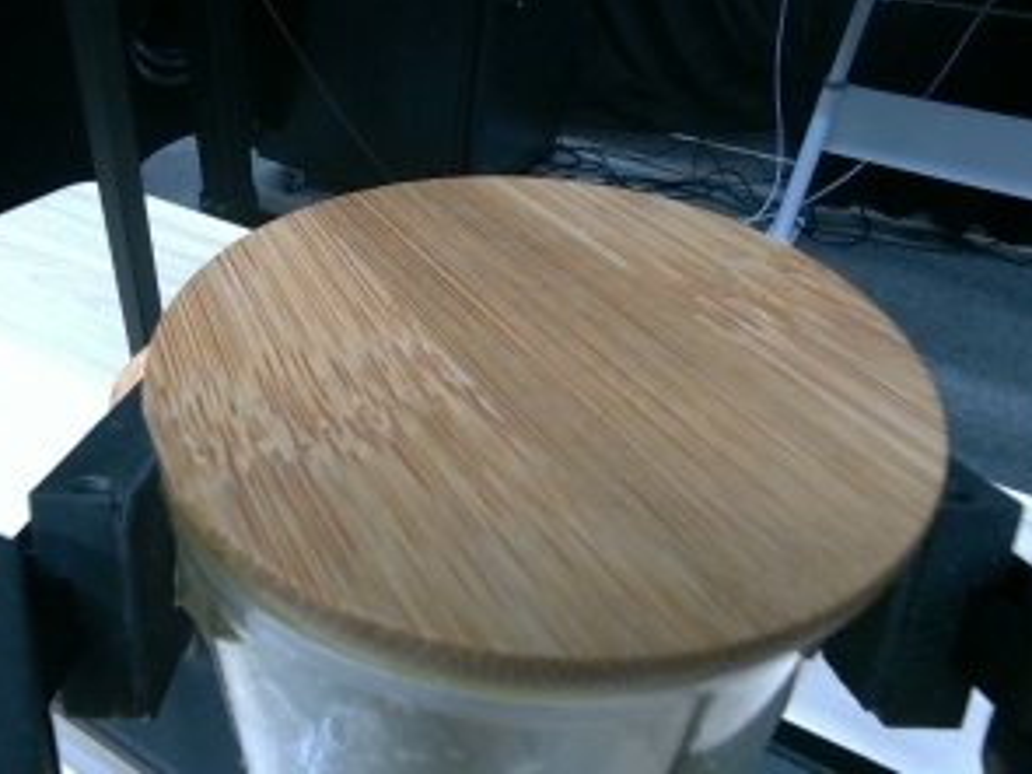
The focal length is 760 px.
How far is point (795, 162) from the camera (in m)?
1.842
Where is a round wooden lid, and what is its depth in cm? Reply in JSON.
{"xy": [547, 429], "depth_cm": 6.8}
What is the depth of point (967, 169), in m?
1.563
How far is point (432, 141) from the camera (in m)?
1.603
